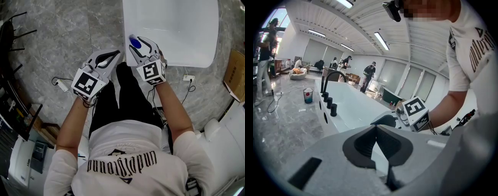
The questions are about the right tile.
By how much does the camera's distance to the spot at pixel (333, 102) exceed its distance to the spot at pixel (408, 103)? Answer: 0.9 m, approximately.
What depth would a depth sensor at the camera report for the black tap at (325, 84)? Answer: About 0.5 m.
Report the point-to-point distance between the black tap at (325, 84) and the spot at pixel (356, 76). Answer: Around 4.6 m.
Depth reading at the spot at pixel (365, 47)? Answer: The depth is 3.4 m.
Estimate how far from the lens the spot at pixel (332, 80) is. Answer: About 1.8 m from the camera.
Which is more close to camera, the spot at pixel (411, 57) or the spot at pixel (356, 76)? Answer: Should be the spot at pixel (411, 57).
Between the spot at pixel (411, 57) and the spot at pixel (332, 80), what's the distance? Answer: 4.1 m
